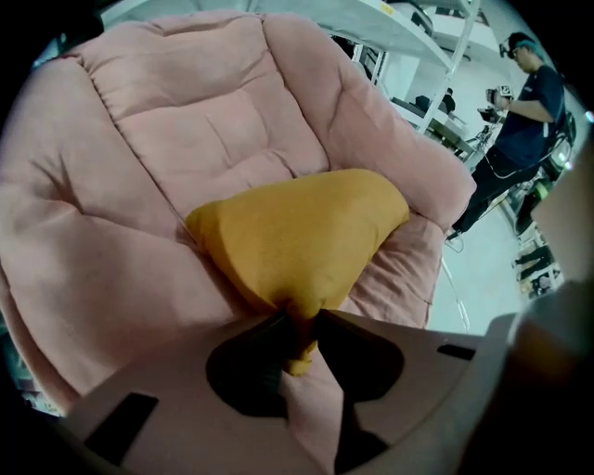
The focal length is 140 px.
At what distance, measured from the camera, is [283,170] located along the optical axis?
0.277 m

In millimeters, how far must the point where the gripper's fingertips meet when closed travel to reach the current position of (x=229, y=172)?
225

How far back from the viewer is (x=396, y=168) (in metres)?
0.251

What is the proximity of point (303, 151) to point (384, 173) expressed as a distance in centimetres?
19.0

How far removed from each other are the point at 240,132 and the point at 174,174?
13.9 cm

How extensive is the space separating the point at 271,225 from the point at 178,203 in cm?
13.7

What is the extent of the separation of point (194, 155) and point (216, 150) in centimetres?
3.8

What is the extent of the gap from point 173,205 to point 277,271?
6.24 inches

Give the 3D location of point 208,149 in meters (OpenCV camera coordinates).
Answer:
(-0.136, -0.135, 0.168)

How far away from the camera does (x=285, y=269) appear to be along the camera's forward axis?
0.342 ft

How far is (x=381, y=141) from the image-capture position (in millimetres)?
240

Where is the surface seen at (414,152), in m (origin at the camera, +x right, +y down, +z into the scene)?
(0.248, -0.185, 0.219)

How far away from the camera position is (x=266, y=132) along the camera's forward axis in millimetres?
237

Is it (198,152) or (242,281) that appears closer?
(242,281)

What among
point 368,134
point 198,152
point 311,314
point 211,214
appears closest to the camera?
point 311,314

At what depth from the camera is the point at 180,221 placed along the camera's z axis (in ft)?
0.470

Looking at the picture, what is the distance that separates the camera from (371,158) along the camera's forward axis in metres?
0.270

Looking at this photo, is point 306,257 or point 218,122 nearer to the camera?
point 306,257

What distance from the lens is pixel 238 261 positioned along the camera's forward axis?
0.103m

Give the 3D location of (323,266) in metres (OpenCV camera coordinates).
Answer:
(0.020, 0.022, 0.107)

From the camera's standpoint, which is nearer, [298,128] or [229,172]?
[229,172]

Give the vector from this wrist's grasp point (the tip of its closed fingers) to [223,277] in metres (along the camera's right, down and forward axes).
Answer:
(-0.081, -0.016, 0.013)

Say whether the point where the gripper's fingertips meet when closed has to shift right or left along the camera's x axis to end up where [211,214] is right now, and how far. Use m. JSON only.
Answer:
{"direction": "left", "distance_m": 0.085}

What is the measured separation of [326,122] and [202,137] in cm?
27.2

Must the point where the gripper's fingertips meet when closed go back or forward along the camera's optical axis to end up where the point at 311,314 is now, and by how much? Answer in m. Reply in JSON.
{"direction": "back", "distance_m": 0.019}

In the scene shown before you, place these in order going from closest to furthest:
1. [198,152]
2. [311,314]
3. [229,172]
[311,314]
[198,152]
[229,172]

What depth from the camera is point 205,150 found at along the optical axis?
16.5 cm
